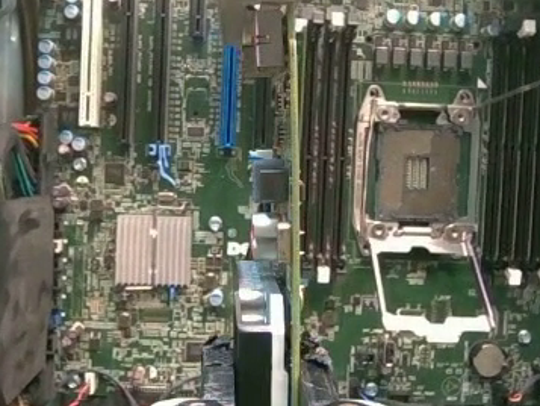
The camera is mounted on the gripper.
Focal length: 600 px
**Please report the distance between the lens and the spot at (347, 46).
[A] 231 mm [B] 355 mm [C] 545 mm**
[B] 355 mm

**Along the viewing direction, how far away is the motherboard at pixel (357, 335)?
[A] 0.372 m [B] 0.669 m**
[A] 0.372 m

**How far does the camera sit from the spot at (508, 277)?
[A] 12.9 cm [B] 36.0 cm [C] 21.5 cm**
[B] 36.0 cm

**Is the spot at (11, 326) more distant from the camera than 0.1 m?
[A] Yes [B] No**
[A] Yes

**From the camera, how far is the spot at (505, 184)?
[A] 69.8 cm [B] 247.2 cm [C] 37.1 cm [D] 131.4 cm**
[C] 37.1 cm

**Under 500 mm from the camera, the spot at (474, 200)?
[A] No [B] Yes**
[B] Yes

